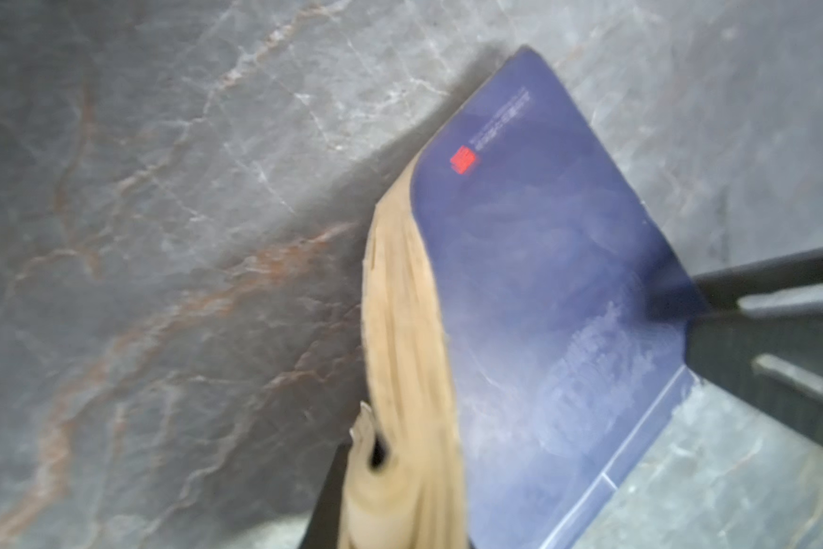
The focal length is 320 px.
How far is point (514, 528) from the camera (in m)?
0.11
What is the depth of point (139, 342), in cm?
8.9
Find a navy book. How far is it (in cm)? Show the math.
Location: (569, 296)
Opposite edges: (522, 49), (601, 506)
Size in the image = √((601 − 522)² + (506 − 49)²) = 464 px
True size ≈ 15.4 cm
Depth = focal length × true size / size in the image = 320 × 15.4 / 464 = 10.6 cm
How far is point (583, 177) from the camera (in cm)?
11.0
